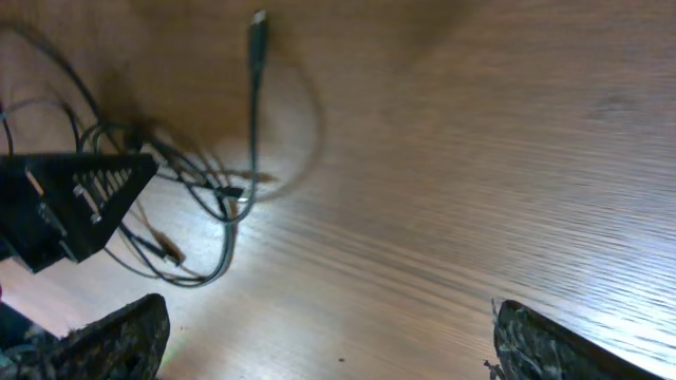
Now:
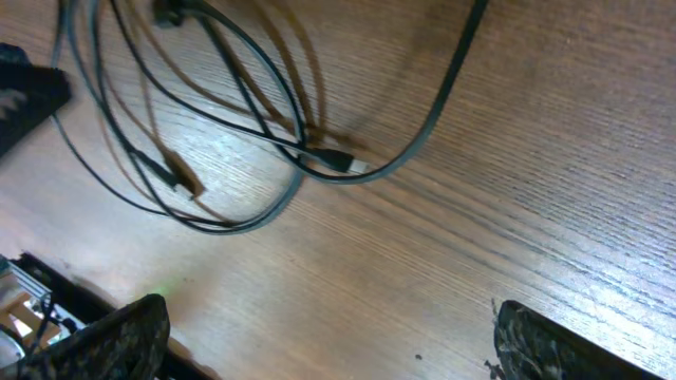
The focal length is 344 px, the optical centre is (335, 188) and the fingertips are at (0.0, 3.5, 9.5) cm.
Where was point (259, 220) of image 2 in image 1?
[217, 270]
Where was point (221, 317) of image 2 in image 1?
[229, 366]
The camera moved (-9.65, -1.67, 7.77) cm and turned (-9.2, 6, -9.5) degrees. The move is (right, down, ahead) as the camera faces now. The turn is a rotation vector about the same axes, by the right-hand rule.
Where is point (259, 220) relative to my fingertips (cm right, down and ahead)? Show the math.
In image 1: (217, 270)
Lens distortion: small
Corrected for the turn = (217, 270) rotated by (9.2, -6, 9.5) degrees = (170, 192)
Shift in x = 170 - 259 = -89 px
Pixels from centre = 170 - 335 = -165 px
Depth = (focal length * move right - pixels from centre * move ahead) / shift = (344 * (-9.65) - (-165) * 7.77) / (-89) = (-3319.6 - (-1282.05)) / (-89) = -2037.55 / (-89) = 22.9 cm
Right of the camera = (x - centre x) * depth / focal length = (259 - 335) * 22.9 / 344 = -5.1 cm
Down from the camera = (y - centre y) * depth / focal length = (220 - 188) * 22.9 / 344 = 2.1 cm
From the fingertips = (right, down, depth) - fingertips = (-5.1, 2.1, 22.9) - (0.0, 3.5, 9.5) = (-5.1, -1.4, 13.4) cm
If I closed now, would that point be between the fingertips? no
